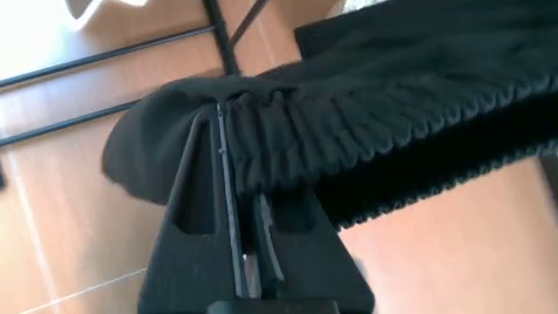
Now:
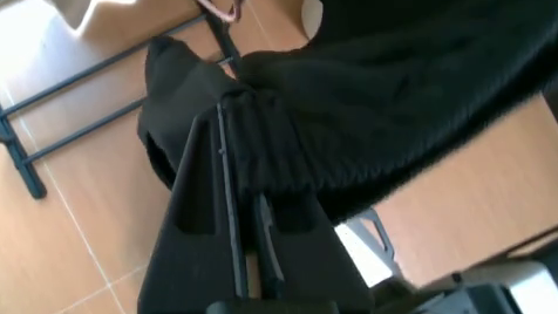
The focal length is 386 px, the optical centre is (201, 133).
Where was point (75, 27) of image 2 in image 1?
[76, 16]
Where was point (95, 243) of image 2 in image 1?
[49, 251]
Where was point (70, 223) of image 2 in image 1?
[26, 223]
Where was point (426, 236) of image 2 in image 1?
[405, 300]
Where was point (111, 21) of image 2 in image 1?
[115, 17]
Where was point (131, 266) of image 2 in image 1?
[85, 284]
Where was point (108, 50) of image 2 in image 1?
[105, 45]
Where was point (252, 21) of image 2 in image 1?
[260, 43]
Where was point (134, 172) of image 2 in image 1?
[107, 180]
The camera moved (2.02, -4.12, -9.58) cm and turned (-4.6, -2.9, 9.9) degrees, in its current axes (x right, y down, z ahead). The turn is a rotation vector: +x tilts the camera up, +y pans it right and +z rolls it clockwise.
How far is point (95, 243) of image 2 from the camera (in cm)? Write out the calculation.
Same point in image 1: (49, 251)
Lens distortion: small
Corrected for the turn = (49, 251) rotated by (4.6, 2.9, -9.9) degrees = (93, 238)
Disparity in y = 238 - 243 = -5 px, too small to triangulate
Estimated depth ≈ 125.4 cm
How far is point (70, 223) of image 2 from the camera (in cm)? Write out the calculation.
Same point in image 1: (26, 223)
Lens distortion: small
Corrected for the turn = (26, 223) rotated by (4.6, 2.9, -9.9) degrees = (66, 215)
Disparity in y = 215 - 223 = -8 px, too small to triangulate
Estimated depth ≈ 124.8 cm
